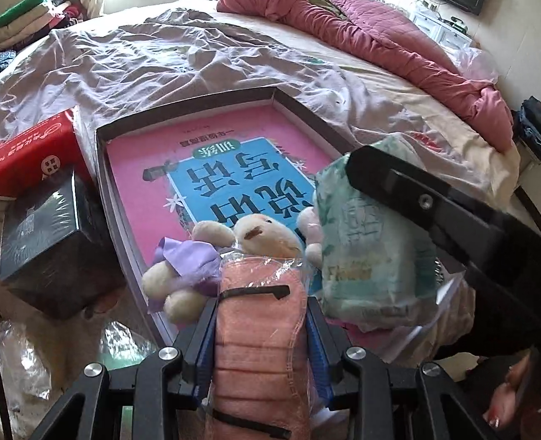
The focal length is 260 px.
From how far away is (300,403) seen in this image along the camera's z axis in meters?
0.079

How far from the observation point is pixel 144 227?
18.1 centimetres

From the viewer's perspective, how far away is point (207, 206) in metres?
0.204

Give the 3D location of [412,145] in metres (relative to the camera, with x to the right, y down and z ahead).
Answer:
(0.195, -0.105, 0.304)

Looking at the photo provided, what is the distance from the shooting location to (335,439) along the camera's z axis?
0.413 ft

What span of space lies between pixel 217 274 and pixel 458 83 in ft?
2.696

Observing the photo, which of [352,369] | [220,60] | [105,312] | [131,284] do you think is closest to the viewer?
[352,369]

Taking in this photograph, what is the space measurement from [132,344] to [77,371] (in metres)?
0.071

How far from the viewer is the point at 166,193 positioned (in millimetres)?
205

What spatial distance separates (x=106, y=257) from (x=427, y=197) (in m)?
0.172

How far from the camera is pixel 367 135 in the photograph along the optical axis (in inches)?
12.33

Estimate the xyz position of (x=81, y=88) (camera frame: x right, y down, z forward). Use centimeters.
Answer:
(-32.1, -23.4, 31.0)

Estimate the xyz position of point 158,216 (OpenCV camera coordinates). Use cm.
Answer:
(-8.8, -0.4, 19.0)

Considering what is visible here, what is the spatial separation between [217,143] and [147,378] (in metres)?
0.233

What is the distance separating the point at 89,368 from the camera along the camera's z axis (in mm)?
58

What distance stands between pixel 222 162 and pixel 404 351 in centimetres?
22.0

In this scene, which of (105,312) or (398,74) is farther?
(398,74)

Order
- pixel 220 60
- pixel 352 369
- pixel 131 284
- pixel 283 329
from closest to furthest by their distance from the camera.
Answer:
pixel 352 369 → pixel 283 329 → pixel 131 284 → pixel 220 60

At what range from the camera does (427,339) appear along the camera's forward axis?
18.8 centimetres

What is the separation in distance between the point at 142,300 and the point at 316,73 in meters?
0.479

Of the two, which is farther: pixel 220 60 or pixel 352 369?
pixel 220 60

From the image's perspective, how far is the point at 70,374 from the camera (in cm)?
11.0

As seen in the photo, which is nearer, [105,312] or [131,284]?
[131,284]
